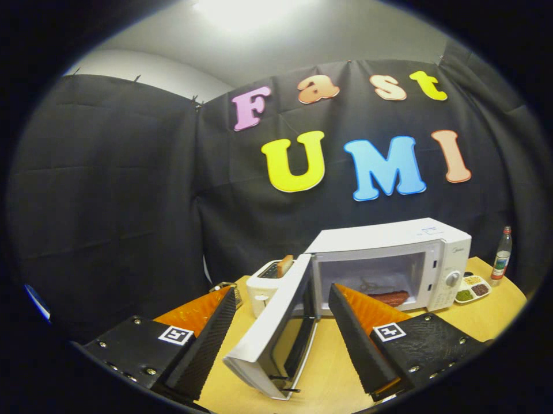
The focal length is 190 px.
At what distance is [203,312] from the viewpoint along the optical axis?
9.5 cm

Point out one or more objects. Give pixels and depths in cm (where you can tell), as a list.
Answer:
- tray (473,287)
- tabletop (473,322)
- bottle (502,253)
- food (389,298): 36.1 cm
- white microwave (398,241): 33.9 cm
- toaster (262,287): 43.8 cm

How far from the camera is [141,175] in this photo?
73.5 centimetres

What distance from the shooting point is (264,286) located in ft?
1.438

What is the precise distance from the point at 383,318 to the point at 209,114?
1365 mm

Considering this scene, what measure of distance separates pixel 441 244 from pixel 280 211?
705 millimetres

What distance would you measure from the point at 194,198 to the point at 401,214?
1.068 meters

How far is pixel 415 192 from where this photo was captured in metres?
0.656

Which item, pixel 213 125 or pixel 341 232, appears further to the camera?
pixel 213 125

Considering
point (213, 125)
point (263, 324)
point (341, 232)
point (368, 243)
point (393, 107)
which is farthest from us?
point (213, 125)

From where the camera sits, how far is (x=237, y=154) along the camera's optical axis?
98.8cm

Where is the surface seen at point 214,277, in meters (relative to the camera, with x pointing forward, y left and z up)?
(1.039, 0.384, -0.491)

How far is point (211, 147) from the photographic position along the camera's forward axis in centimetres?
103.0

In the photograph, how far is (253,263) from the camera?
3.098 ft

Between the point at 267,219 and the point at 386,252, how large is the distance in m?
0.646

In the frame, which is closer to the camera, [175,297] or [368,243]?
[368,243]

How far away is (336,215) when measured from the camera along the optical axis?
79.7cm

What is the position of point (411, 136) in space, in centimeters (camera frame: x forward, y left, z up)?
(65.2, -62.1, 38.7)
